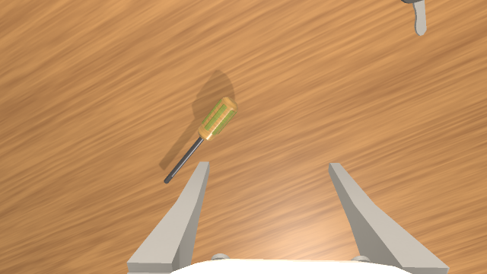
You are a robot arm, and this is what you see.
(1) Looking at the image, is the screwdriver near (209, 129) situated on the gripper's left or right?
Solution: left
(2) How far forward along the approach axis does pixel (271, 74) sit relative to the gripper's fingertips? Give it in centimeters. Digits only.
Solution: 10.7
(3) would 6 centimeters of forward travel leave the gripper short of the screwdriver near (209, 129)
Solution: Yes
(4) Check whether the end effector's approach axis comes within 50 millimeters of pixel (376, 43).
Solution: No
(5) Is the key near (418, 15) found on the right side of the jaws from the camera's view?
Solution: Yes
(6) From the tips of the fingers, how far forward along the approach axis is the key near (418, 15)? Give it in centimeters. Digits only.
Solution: 10.6
